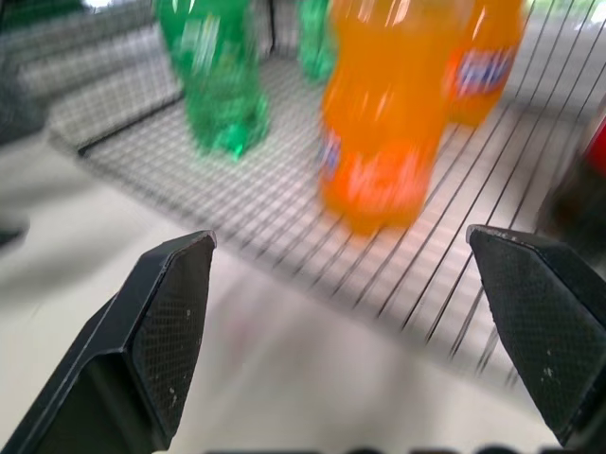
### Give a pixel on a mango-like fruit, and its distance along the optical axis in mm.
I don't see a mango-like fruit.

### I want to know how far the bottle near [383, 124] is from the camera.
The range from the camera to the bottle near [383, 124] is 174 mm.

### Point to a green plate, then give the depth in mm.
This photo doesn't show any green plate.

